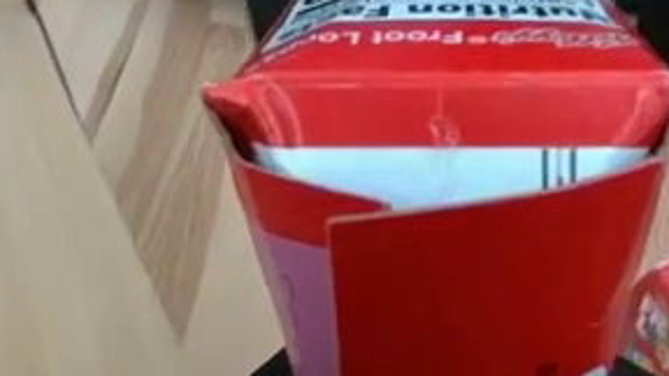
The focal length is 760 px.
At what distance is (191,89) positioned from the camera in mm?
512

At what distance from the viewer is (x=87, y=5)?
21.17 inches

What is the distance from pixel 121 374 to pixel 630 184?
9.60 inches

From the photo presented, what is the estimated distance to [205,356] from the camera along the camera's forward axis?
1.394 feet

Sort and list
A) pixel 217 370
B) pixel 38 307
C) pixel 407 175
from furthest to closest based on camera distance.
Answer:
pixel 217 370
pixel 38 307
pixel 407 175

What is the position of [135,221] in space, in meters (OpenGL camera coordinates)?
(-0.119, -0.021, -0.462)

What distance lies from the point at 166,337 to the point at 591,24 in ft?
0.777

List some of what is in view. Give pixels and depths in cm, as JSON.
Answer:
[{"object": "box", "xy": [461, 265], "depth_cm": 5.6}]

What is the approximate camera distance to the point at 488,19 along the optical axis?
0.068 meters

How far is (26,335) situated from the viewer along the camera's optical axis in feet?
0.903

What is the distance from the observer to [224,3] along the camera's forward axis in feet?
1.806

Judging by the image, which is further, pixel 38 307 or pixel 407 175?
pixel 38 307

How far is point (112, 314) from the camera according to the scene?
0.921ft

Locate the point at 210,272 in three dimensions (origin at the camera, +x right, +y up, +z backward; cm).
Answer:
(-7.3, -5.1, -45.0)

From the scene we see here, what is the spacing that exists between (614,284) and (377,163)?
2.2 cm

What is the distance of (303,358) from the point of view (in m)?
0.066

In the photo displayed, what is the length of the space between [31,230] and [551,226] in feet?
0.900

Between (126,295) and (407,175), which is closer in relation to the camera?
(407,175)
